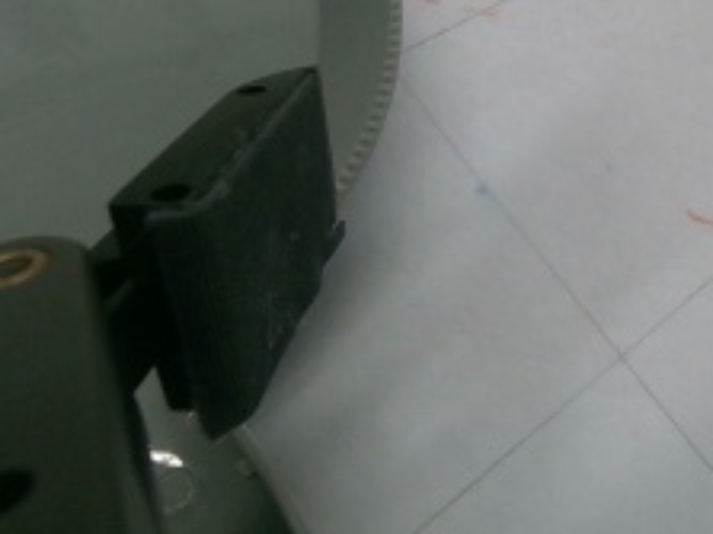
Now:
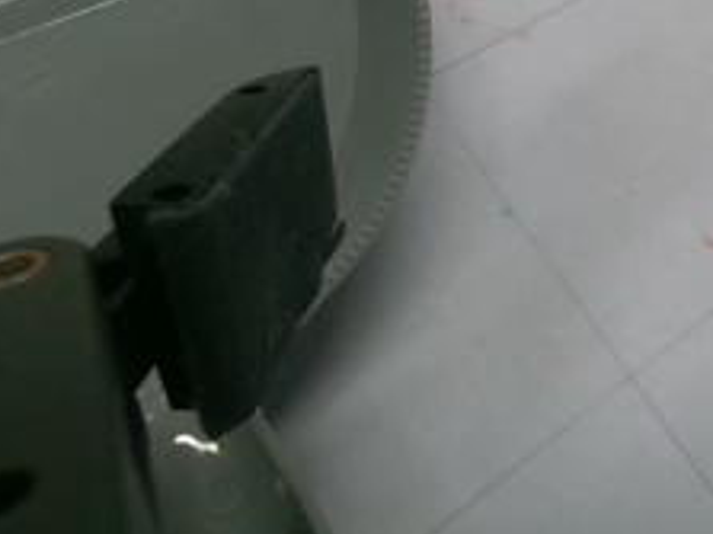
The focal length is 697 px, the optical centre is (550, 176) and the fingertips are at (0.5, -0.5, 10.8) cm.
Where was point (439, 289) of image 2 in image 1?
[412, 270]
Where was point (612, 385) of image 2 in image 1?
[602, 366]
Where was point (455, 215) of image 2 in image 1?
[427, 194]
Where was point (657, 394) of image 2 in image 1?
[649, 374]
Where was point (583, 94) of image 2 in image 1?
[556, 72]
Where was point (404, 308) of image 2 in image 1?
[375, 292]
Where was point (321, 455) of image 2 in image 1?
[288, 452]
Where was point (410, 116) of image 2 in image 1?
[375, 98]
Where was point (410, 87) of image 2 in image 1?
[377, 70]
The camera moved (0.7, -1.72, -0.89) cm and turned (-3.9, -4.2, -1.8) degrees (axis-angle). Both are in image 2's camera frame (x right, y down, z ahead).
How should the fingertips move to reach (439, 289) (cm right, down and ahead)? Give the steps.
In image 1: (412, 270)
Lens distortion: small
With the camera's turn undone = (412, 270) rotated by (3.9, 4.2, 1.8) degrees = (463, 218)
Shift in y = 218 − 289 = -71 px
Pixels from centre = 218 − 176 = 42 px
Depth = (focal length × move down − pixels from centre × move ahead) ÷ shift = (697 × (-1.72) − 42 × (-0.89)) ÷ (-71) = (-1198.84 − (-37.38)) ÷ (-71) = -1161.46 ÷ (-71) = 16.4 cm
Right of the camera = (x − centre x) × depth ÷ focal length = (439 − 550) × 16.4 ÷ 697 = -2.6 cm
Down from the camera = (y − centre y) × depth ÷ focal length = (289 − 176) × 16.4 ÷ 697 = 2.7 cm
From the fingertips = (right, down, depth) − fingertips = (-2.6, 2.7, 16.4) − (0.5, -0.5, 10.8) = (-3.1, 3.2, 5.6) cm
Is that point where the fingertips would close? no
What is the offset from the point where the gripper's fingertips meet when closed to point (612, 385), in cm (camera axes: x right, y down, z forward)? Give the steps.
In image 1: (602, 366)
Lens distortion: small
With the camera's turn undone = (602, 366) rotated by (3.9, 4.2, 1.8) degrees = (647, 319)
Shift in y = 319 − 385 = -66 px
Pixels from centre = 319 − 176 = 143 px
Depth = (focal length × move down − pixels from centre × move ahead) ÷ shift = (697 × (-1.72) − 143 × (-0.89)) ÷ (-66) = (-1198.84 − (-127.27)) ÷ (-66) = -1071.57 ÷ (-66) = 16.2 cm
Right of the camera = (x − centre x) × depth ÷ focal length = (612 − 550) × 16.2 ÷ 697 = 1.4 cm
Down from the camera = (y − centre y) × depth ÷ focal length = (385 − 176) × 16.2 ÷ 697 = 4.9 cm
From the fingertips = (right, down, depth) − fingertips = (1.4, 4.9, 16.2) − (0.5, -0.5, 10.8) = (0.9, 5.4, 5.4) cm
Is that point where the fingertips would close? no
